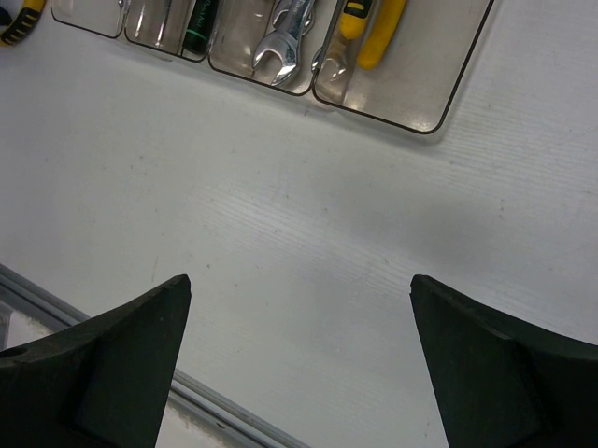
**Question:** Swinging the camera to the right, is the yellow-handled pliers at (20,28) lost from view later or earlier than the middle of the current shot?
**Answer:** earlier

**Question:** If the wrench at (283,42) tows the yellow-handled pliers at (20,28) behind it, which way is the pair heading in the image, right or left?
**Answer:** right

